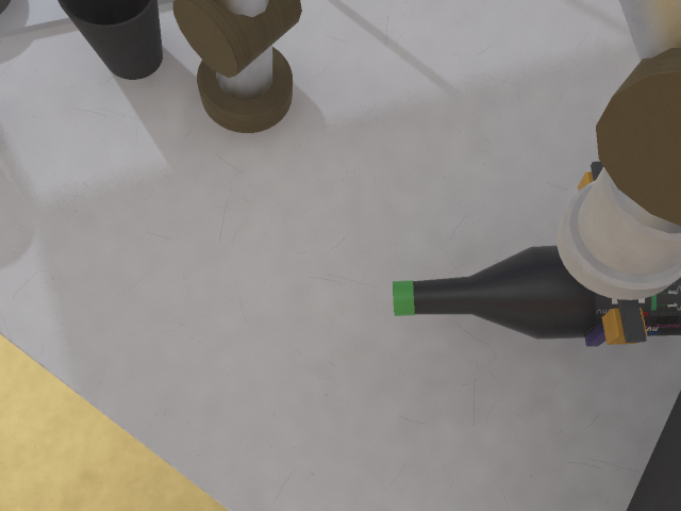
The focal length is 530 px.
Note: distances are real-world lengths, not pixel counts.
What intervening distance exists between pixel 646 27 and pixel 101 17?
547 mm

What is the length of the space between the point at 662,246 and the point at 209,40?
379mm

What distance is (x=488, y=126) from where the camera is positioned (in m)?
0.616

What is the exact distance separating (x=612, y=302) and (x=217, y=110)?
1.332 ft

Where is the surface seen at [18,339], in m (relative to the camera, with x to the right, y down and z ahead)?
(-0.298, 0.077, 0.493)

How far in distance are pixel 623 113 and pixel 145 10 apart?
0.449 meters

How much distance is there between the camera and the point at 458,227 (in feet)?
1.884

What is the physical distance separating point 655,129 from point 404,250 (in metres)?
0.370

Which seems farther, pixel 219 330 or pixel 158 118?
pixel 158 118

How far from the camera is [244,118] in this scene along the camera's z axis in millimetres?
549

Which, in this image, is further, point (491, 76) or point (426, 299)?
point (491, 76)

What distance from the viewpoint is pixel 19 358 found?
110.4cm

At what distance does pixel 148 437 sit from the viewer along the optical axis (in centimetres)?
48.1

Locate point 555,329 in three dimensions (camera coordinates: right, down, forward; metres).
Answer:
(0.166, 0.057, 0.411)

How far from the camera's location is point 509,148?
610 mm

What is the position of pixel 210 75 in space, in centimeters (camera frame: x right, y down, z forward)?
(-13.6, -18.8, 55.6)

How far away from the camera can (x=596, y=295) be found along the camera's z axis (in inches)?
15.59

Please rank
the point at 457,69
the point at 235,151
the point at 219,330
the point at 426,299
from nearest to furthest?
the point at 426,299 → the point at 219,330 → the point at 235,151 → the point at 457,69

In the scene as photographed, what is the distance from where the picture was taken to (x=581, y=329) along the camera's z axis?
1.342 ft

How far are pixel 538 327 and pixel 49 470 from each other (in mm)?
1035

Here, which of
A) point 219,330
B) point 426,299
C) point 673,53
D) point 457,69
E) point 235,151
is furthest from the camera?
point 457,69

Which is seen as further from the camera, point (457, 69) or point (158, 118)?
point (457, 69)

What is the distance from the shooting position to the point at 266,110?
551 millimetres
